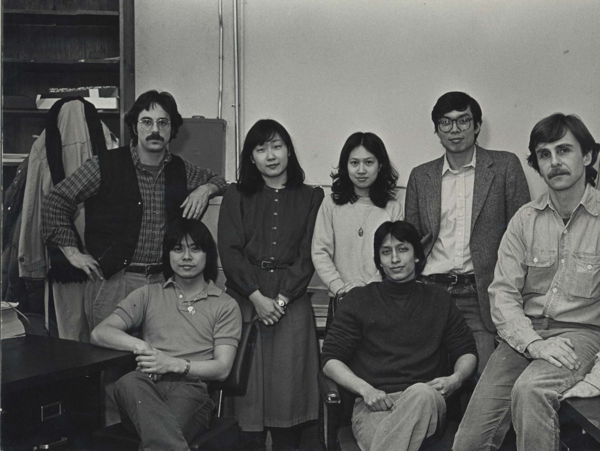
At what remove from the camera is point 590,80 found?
8.23ft

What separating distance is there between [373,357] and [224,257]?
78 centimetres

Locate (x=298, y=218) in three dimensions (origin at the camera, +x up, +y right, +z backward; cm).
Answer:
(3, -1, -259)

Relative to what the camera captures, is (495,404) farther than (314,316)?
No

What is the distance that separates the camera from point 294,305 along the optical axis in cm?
253

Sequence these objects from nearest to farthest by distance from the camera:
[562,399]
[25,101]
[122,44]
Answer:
[562,399], [25,101], [122,44]

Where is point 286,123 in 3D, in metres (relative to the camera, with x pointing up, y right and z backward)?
(0.49, -0.07, -2.80)

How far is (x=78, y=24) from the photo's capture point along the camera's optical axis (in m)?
2.86

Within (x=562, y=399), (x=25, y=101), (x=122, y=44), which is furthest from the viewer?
(x=122, y=44)

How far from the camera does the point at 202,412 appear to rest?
209 cm

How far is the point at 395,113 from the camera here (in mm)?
2795

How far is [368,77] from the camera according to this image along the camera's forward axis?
2.80 metres

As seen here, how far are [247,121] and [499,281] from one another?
1.39 metres

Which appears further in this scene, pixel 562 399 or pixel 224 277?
pixel 224 277

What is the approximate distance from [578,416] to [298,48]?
197 centimetres

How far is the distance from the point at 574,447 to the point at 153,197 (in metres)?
1.90

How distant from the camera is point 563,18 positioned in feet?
8.20

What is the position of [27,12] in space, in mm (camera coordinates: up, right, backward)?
(888, -1136, -2404)

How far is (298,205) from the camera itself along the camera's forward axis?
2.61 meters

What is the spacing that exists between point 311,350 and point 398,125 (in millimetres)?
1150

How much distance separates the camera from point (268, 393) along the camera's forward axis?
2527mm

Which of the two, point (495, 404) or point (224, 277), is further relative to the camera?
point (224, 277)

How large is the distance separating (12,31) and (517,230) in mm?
2091
